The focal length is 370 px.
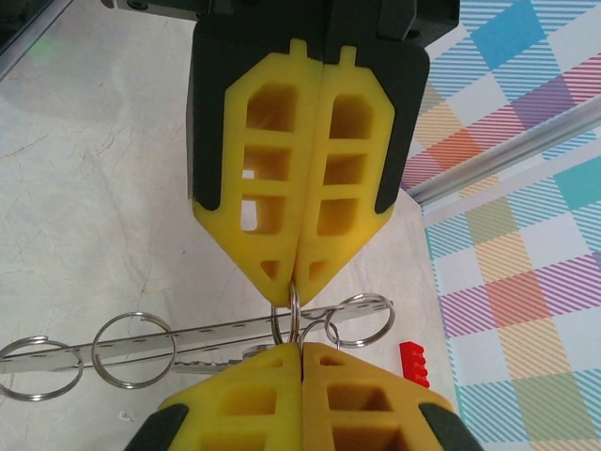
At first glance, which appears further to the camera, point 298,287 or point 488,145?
point 488,145

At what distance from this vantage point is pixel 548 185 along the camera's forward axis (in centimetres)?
70.2

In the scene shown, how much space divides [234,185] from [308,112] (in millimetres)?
23

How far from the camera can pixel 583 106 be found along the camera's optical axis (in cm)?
68.5

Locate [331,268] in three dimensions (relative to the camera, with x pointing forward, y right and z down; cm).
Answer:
(10.1, 1.0, 1.1)

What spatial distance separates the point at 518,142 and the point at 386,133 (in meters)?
0.807

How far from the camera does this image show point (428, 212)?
874 mm

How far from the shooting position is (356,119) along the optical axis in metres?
0.091

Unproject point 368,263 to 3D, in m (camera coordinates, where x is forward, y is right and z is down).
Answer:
(0.569, 0.112, 0.056)

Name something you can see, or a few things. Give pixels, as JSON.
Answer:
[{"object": "silver key", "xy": [217, 367]}]

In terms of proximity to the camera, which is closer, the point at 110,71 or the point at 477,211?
the point at 110,71

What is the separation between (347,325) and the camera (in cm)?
47.0

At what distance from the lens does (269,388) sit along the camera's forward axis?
2.80 inches

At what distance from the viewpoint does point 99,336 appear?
0.809 ft

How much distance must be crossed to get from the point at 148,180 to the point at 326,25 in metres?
0.293

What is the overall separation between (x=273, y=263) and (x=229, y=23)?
0.183 ft

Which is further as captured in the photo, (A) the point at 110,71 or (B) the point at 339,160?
(A) the point at 110,71

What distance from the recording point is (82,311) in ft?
0.833
